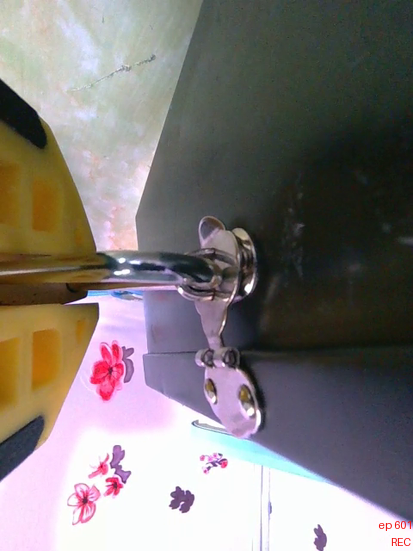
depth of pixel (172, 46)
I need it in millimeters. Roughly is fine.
119 mm
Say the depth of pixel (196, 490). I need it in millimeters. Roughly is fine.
726 mm
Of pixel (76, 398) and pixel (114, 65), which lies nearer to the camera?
Pixel (114, 65)
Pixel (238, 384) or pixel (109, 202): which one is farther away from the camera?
Pixel (109, 202)
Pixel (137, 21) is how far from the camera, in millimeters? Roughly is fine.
111 mm
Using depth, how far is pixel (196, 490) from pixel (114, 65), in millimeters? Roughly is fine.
809 mm
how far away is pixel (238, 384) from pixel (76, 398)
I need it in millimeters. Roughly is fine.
686 mm
